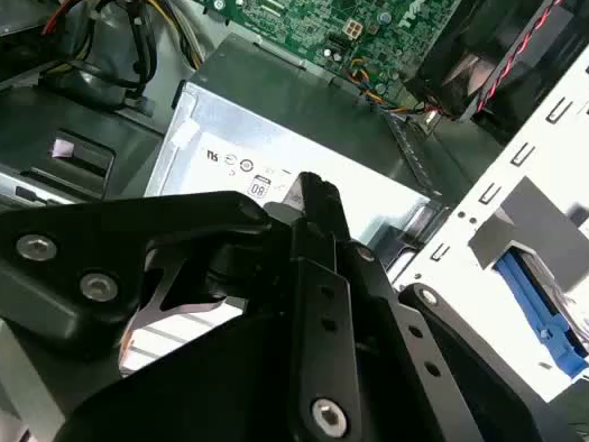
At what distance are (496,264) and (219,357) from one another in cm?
36.5

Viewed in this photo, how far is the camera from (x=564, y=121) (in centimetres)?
18.9

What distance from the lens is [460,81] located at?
0.751 ft

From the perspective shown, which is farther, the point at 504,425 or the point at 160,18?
the point at 160,18

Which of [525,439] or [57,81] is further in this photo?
[57,81]

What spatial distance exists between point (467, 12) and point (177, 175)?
0.18 metres

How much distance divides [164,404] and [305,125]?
0.18m

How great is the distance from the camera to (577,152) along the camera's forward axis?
0.37 metres

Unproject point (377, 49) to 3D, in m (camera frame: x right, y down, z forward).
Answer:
(0.059, -0.123, 0.321)

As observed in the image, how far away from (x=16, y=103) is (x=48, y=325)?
0.975 feet

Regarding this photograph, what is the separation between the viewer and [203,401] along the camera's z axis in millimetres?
66

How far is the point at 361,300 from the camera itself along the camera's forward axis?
4.07 inches

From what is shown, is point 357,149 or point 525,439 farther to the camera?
point 357,149

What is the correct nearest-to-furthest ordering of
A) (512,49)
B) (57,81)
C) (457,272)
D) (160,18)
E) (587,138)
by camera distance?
1. (512,49)
2. (160,18)
3. (57,81)
4. (587,138)
5. (457,272)

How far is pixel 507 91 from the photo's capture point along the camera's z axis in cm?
20.2

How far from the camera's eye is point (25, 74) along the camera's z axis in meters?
0.29

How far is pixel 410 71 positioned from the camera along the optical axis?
0.33 metres

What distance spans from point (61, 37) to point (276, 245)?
295 mm

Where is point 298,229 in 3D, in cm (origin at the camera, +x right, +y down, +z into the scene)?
(0.1, 0.2, 11.5)

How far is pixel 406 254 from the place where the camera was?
22.9 centimetres

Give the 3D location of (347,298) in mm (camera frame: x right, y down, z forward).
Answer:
(11, 16, 92)

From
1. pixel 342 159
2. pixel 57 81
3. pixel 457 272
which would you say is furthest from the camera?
pixel 457 272

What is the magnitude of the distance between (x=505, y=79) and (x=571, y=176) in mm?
236
